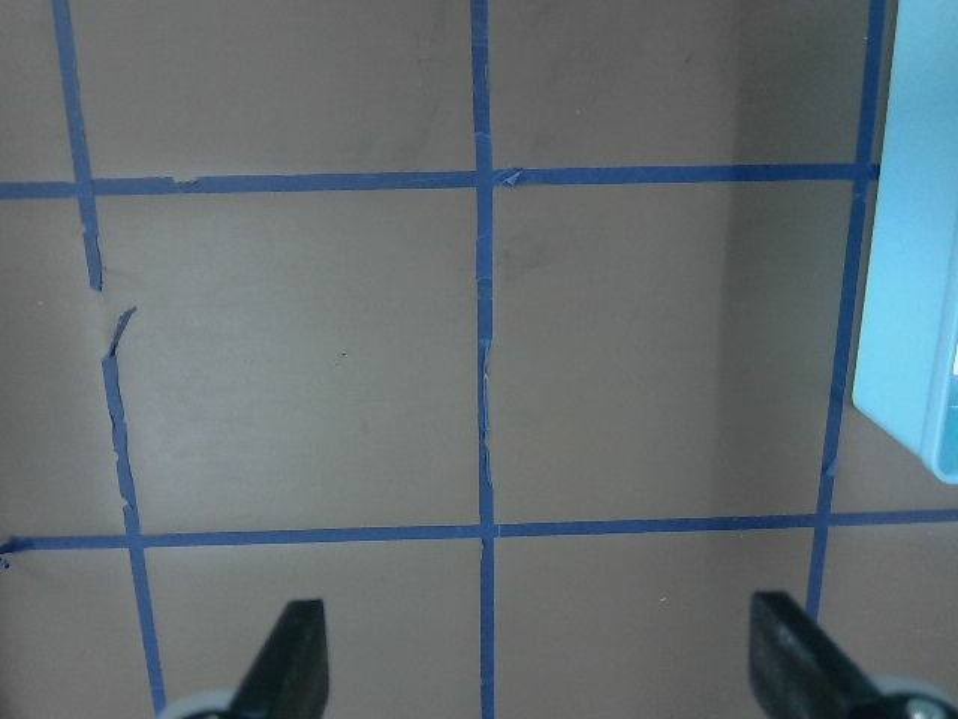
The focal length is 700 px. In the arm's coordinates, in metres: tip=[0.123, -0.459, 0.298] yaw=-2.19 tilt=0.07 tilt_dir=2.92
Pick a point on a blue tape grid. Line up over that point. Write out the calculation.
Blue tape grid: at (859, 173)
Going straight down, the gripper lands at: (487, 365)
Error right in the picture ≈ 0.236 m
Error up in the picture ≈ 0.119 m
Picture right, in the arm's axes = (cos(yaw), sin(yaw)) = (cos(-2.19), sin(-2.19)) = (-0.580, -0.814)
Picture up, in the arm's axes = (-sin(yaw), cos(yaw)) = (0.814, -0.580)
Move = error right × picture right + error up × picture up = 0.236 × (-0.580, -0.814) + 0.119 × (0.814, -0.580) = (-0.040, -0.261) m
Goal = tip + move = (0.123, -0.459) + (-0.040, -0.261) = (0.083, -0.720) m
Length of the move = √((-0.040)² + (-0.261)²) = 0.264 m
Lined up before moving (within 0.02 m)? 0.264 ≥ 0.02, so no
